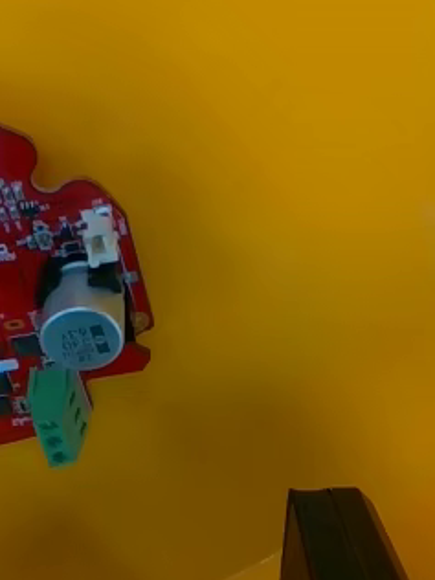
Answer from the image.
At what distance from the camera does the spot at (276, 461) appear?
About 188 mm
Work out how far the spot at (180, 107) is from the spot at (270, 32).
About 22 mm
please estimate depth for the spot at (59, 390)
About 157 mm
